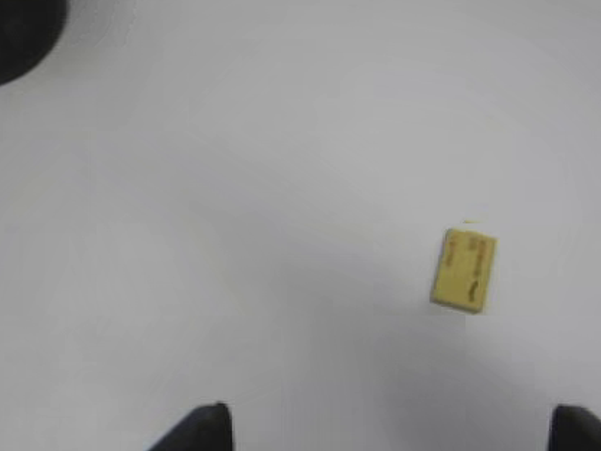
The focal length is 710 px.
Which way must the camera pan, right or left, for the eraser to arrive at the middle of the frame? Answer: right
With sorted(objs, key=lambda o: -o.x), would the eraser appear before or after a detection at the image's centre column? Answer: before
